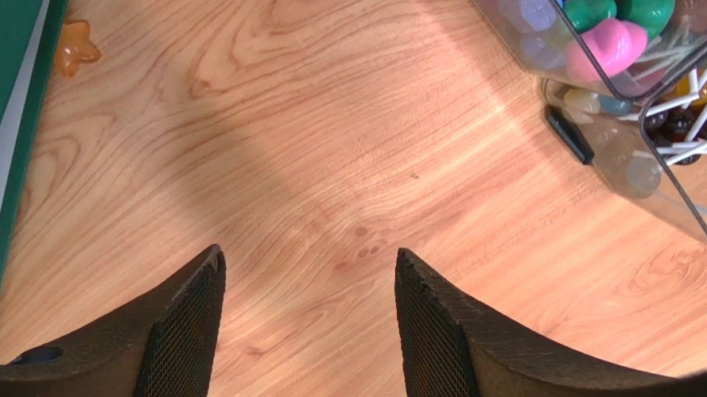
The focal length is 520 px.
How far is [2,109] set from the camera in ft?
0.46

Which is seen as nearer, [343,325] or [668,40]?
[668,40]

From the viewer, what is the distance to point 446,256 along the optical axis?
0.811 feet

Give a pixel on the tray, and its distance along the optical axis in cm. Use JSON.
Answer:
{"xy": [632, 67], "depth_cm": 20.3}

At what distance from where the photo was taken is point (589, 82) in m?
0.19

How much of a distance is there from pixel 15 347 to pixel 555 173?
0.26m

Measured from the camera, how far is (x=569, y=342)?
0.921ft

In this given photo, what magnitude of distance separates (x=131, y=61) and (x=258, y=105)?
5.1 centimetres

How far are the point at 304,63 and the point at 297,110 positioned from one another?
1.9cm

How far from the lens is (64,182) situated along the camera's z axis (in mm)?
200

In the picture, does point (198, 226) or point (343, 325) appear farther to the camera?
point (343, 325)

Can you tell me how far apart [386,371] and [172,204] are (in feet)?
0.45

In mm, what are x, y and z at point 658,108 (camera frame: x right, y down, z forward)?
(125, -37, 222)

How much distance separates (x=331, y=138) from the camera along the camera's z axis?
0.21 meters

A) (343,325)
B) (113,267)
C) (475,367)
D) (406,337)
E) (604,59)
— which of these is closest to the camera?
(475,367)

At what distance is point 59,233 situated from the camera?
0.679 feet

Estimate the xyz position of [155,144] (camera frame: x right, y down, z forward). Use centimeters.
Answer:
(-8.0, -2.2, 20.2)

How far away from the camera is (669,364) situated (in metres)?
0.30
